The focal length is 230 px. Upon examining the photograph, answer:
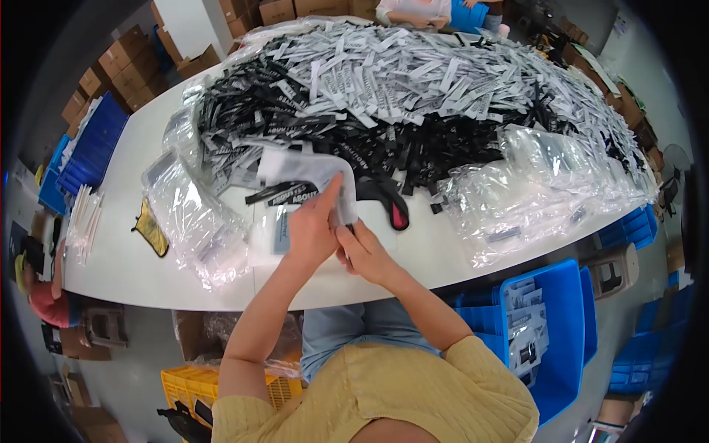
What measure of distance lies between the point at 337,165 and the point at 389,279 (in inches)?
7.03

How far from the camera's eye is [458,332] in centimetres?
33.2

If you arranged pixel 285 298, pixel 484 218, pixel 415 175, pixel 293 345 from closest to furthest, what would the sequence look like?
pixel 285 298, pixel 484 218, pixel 415 175, pixel 293 345

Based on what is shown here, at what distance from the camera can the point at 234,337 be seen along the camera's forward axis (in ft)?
0.874

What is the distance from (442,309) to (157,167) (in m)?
0.683

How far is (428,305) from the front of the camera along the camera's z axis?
0.335m

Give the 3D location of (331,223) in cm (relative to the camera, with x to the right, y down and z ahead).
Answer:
(-3.3, 0.3, 33.2)

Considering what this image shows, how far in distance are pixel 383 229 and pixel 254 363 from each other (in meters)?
0.340

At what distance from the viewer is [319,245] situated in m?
0.310

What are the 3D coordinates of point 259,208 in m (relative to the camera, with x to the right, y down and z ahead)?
(-0.224, -0.031, 0.504)

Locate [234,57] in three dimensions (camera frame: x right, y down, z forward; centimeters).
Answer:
(-52.4, -71.7, 69.2)

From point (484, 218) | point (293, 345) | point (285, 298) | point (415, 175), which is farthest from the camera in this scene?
point (293, 345)

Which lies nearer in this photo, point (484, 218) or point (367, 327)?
point (484, 218)

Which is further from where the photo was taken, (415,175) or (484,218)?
(415,175)

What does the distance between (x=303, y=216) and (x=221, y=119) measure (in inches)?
19.23

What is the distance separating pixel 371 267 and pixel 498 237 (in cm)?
29.9

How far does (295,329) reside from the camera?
0.674 metres

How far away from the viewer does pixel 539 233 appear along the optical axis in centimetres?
40.8

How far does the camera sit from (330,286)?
1.502 feet

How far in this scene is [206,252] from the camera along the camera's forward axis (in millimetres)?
363

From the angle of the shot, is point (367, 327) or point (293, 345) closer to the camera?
point (367, 327)

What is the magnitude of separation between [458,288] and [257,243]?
0.701 meters

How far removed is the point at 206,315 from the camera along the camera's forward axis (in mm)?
625
